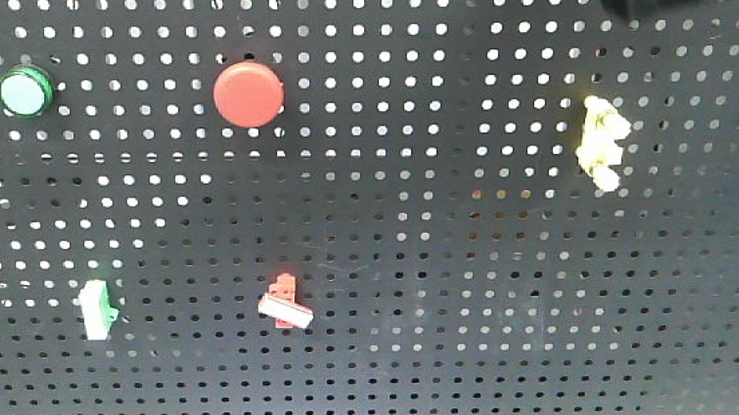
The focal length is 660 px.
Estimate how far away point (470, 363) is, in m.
0.490
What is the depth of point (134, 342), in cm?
47.4
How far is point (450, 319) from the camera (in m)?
0.469
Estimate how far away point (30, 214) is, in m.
0.426
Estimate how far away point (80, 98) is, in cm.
38.9
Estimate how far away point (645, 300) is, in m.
0.468
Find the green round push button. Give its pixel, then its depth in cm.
(26, 93), 37.4 cm
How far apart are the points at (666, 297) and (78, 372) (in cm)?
42.8
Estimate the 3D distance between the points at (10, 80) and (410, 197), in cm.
24.9
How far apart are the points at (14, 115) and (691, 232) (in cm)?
44.1
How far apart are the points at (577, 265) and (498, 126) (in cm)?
12.4
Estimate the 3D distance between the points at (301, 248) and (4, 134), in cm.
19.8
